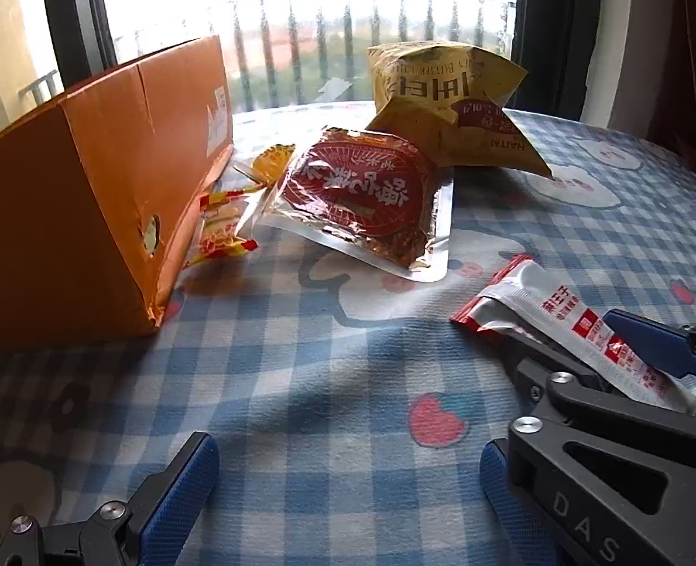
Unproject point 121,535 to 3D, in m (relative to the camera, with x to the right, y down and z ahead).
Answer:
(-0.053, 0.055, 0.055)

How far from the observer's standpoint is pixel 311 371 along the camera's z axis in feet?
0.439

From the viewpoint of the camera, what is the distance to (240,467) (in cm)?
10.6

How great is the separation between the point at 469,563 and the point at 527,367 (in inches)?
2.77

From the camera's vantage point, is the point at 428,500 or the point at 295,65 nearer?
the point at 428,500

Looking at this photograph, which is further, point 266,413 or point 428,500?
point 266,413

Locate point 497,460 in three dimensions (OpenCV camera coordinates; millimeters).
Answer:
(44, 50, 89)

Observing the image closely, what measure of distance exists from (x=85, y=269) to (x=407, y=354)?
132mm

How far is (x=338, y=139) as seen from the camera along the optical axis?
0.691ft

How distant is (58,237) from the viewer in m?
0.099

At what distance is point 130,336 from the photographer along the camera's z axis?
0.482 feet

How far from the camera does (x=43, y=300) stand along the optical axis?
118 millimetres

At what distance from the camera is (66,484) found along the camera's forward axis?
95 millimetres

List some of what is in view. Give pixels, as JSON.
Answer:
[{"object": "window", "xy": [309, 2]}]

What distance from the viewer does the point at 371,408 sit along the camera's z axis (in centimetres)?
12.2

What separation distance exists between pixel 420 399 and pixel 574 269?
125 mm

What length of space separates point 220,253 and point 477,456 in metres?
0.146
